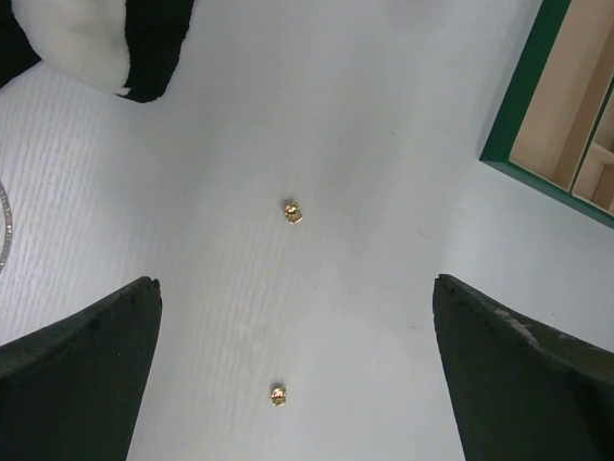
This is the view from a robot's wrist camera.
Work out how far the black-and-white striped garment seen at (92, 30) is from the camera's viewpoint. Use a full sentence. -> The camera is separated from the black-and-white striped garment seen at (92, 30) by 20.2 centimeters.
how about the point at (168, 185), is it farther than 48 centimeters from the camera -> No
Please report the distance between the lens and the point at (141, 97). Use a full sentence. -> The image puts the point at (141, 97) at a depth of 23.3 centimeters.
